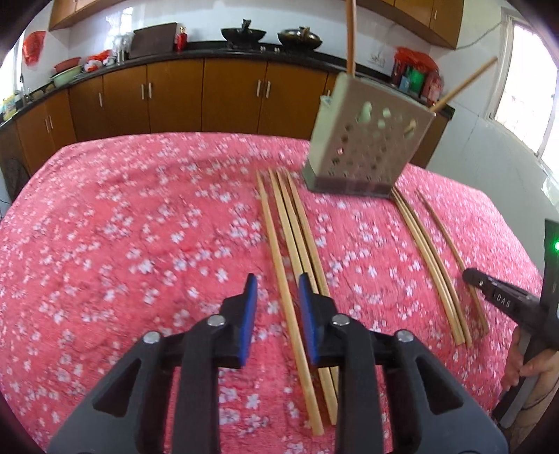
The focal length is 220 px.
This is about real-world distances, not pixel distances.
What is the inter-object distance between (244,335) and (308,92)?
4.546 ft

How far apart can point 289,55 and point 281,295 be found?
1.39 meters

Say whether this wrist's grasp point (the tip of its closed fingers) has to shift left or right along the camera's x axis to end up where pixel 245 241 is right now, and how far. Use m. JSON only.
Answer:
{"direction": "left", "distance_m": 0.028}

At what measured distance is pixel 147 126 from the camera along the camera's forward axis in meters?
1.13

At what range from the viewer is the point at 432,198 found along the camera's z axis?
31.5 cm

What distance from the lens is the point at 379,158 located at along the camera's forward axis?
0.22 meters

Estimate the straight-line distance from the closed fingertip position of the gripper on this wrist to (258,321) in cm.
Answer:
3.2

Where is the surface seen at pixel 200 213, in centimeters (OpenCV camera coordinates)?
(-7.4, -1.4, 19.4)

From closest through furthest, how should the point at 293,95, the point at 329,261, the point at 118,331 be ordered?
the point at 118,331 → the point at 329,261 → the point at 293,95

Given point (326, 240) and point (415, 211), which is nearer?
point (326, 240)

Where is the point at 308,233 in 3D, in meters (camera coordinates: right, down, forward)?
(0.028, 0.005, 0.194)

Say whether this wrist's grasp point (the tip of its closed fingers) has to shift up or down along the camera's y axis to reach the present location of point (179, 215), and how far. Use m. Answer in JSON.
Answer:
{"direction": "up", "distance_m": 0.046}

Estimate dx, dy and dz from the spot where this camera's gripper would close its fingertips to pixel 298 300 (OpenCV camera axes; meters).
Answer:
(0.015, 0.019, 0.022)

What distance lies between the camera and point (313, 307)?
0.09 meters

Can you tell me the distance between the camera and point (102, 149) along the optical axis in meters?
0.25

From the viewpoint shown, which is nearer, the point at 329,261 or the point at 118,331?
the point at 118,331

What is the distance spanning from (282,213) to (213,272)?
3.50 inches

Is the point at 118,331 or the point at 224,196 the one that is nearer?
the point at 118,331

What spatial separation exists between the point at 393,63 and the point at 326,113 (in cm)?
207.1

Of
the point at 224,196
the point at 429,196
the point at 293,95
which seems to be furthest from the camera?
the point at 293,95

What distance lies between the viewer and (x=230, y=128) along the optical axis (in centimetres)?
126.3

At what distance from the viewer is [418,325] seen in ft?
0.48

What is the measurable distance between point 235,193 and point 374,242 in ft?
0.50

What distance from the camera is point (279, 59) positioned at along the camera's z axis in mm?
956

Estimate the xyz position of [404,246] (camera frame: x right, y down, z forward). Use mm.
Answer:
(142, 21, 211)

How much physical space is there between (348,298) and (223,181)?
0.18m

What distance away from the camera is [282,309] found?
145 millimetres
